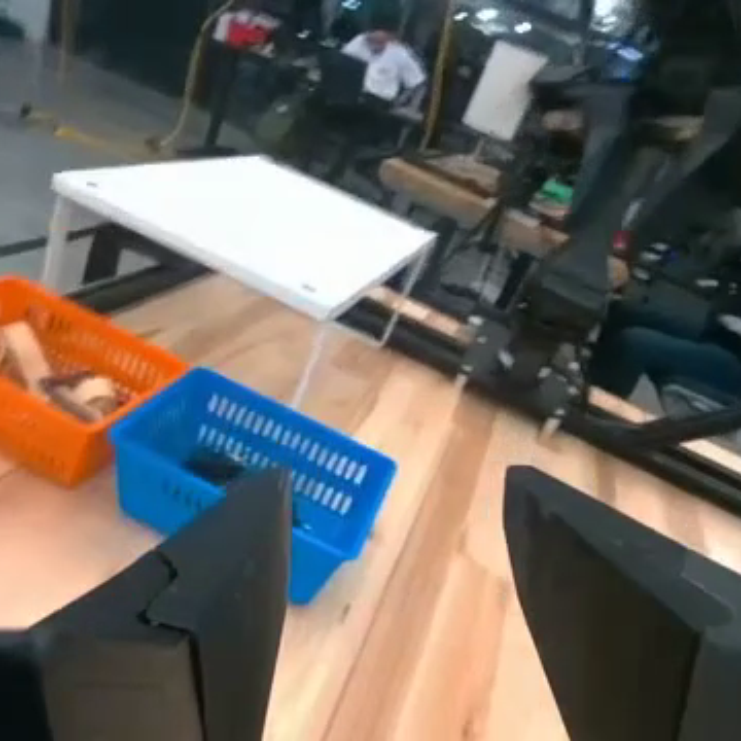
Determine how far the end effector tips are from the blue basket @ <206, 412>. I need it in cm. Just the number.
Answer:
37.3
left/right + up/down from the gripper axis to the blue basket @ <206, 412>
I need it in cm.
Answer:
left: 10.9, down: 12.7
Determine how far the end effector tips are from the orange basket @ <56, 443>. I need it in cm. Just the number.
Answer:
32.1
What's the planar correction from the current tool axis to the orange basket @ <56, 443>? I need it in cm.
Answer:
left: 17.6, down: 10.9
